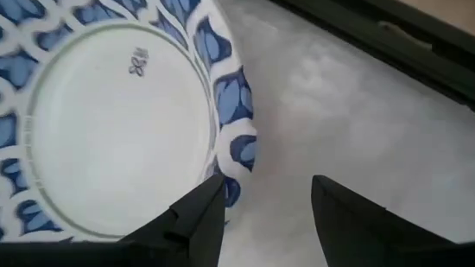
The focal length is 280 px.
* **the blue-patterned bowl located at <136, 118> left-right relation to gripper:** left
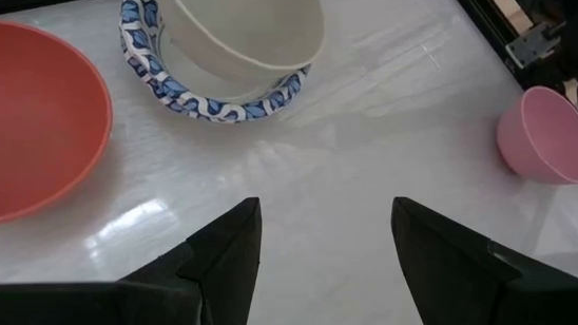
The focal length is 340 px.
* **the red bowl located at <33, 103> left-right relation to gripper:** left
